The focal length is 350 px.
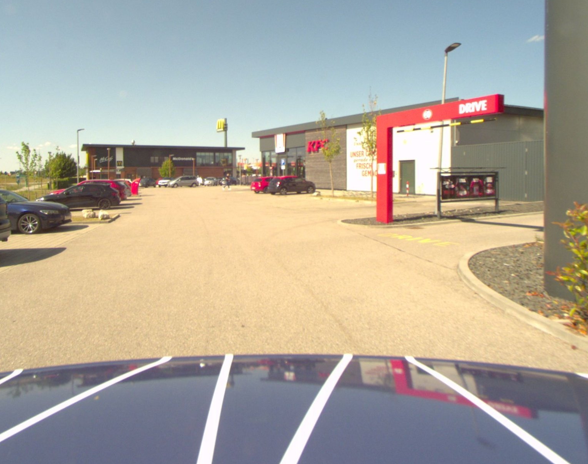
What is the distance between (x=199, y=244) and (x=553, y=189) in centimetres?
683

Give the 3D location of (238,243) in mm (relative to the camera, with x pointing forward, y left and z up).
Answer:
(8998, 1500, -287)

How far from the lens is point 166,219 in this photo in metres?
14.1

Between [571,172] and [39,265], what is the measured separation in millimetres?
8841

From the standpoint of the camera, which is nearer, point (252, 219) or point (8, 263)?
point (8, 263)

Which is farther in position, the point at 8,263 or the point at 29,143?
the point at 29,143

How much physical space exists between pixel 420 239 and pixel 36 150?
36.6 meters

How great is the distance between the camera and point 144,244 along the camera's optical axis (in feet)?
28.8

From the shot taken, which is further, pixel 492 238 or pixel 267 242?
pixel 492 238

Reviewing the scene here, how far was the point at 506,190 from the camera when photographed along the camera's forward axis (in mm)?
20498

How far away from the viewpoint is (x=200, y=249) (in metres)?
8.24

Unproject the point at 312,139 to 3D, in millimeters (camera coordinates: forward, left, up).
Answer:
(32500, -1404, 8588)

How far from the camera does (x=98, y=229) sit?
11349 mm

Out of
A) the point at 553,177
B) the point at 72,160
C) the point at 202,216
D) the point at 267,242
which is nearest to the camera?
the point at 553,177

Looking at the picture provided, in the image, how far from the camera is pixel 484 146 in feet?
68.3

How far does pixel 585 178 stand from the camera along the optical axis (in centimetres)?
482

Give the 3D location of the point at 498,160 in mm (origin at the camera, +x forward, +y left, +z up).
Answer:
(20443, -10377, 3898)

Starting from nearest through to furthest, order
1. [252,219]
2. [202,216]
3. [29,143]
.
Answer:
[252,219] < [202,216] < [29,143]

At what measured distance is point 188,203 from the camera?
857 inches

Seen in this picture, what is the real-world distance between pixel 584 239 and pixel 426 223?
911cm

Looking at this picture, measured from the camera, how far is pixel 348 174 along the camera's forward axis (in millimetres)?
29339

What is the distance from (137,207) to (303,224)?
11.2 m

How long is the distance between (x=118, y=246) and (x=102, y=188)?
10491 millimetres
